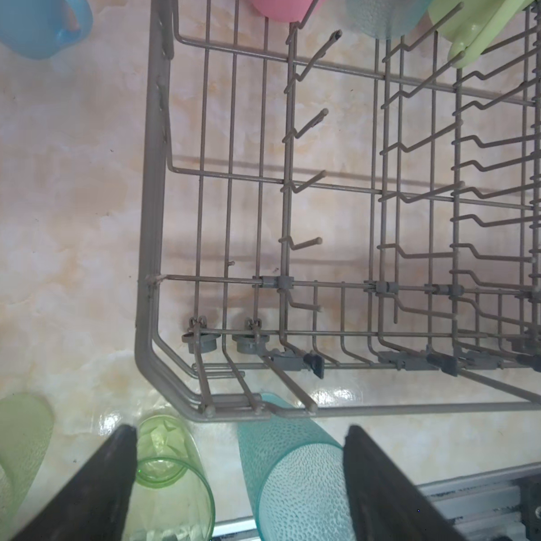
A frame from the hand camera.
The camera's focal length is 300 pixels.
Work out how far the gripper fingertips are from the teal tumbler at x=289, y=453. In inches, please. Answer in a sentence. -> Measured from the fingertips, the teal tumbler at x=289, y=453 is 4.9 inches away.
How much reach is still needed along the approach axis to get level with the light-green mug at x=481, y=19 in inches? Answer in a sentence. -> The along-axis distance from the fingertips to the light-green mug at x=481, y=19 works out to 10.4 inches.
In the gripper frame, how far must I translate up or down so I'm aligned with the light-green mug at x=481, y=19 in inches? Answer in a sentence. -> The TCP, moving up or down in the tool frame to center on the light-green mug at x=481, y=19, needs to go 6.0 inches up.
what's the side-to-side gap from the fingers to the light-green mug at x=481, y=19
In inches, please. Answer in a sentence. -> The side-to-side move that centers the gripper on the light-green mug at x=481, y=19 is 8.6 inches to the right.
